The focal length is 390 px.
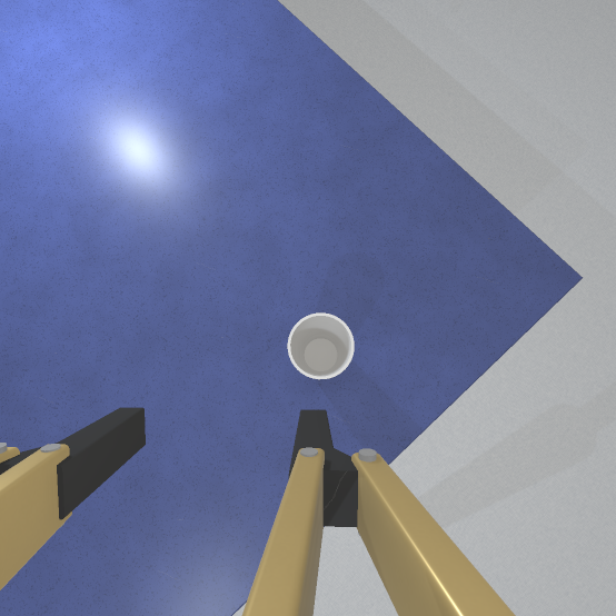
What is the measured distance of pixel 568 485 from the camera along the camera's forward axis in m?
1.129

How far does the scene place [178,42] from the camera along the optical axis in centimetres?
62.9

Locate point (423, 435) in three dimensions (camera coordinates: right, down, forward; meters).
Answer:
(0.343, 0.380, 1.171)

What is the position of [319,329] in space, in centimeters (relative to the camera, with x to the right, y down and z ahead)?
(1.4, 2.6, 47.5)

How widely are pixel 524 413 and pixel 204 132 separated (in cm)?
114.9

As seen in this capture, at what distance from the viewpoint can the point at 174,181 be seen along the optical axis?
0.577m

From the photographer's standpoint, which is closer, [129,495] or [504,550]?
[129,495]

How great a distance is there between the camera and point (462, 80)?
142.4 centimetres

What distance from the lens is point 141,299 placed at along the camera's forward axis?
540 mm

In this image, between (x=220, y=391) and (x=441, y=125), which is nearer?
(x=220, y=391)

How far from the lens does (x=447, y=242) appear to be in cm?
54.4

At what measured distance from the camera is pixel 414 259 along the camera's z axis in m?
0.540

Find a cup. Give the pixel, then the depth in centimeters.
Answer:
[320,346], 51.5 centimeters

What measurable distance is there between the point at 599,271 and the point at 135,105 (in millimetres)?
1381

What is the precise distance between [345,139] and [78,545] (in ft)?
2.107

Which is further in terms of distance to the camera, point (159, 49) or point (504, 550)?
point (504, 550)

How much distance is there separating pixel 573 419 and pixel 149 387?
47.72 inches

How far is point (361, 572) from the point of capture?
1099 mm
